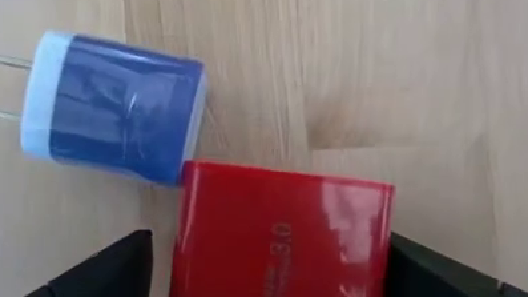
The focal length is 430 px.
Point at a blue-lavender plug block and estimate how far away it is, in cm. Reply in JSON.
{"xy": [115, 95], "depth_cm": 8.8}
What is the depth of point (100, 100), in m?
0.088
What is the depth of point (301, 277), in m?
0.084
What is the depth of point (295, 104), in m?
0.115
